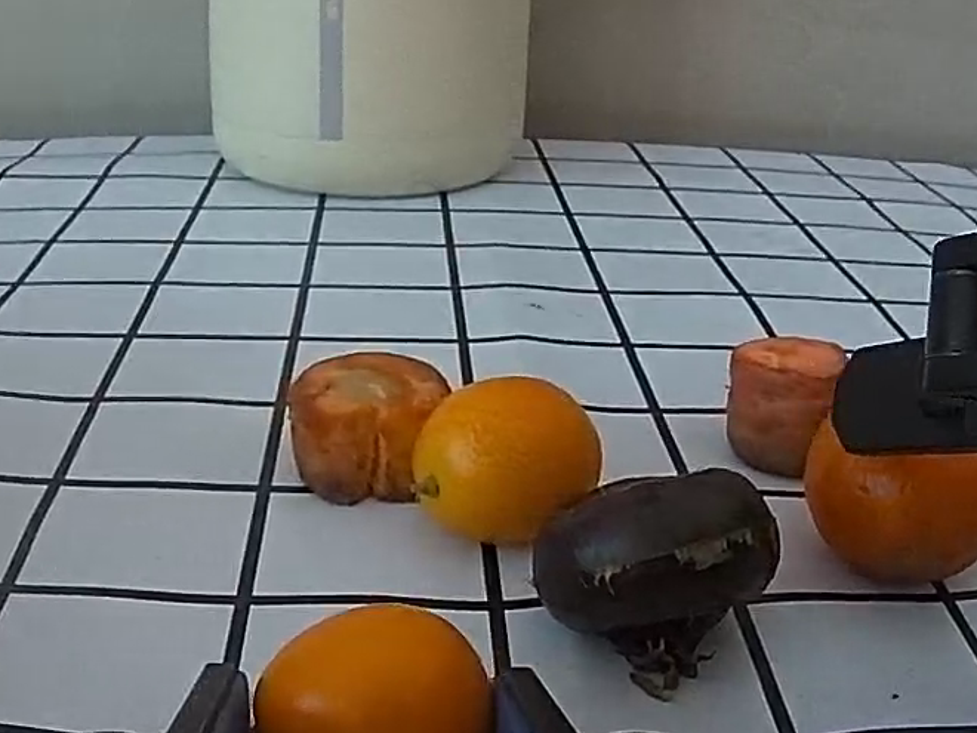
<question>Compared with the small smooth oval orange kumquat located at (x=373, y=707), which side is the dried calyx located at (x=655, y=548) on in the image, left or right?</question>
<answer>right</answer>
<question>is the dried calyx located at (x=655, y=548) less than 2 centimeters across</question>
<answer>nope</answer>
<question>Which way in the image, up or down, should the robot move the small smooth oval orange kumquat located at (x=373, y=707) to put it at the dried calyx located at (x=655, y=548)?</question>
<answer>up</answer>
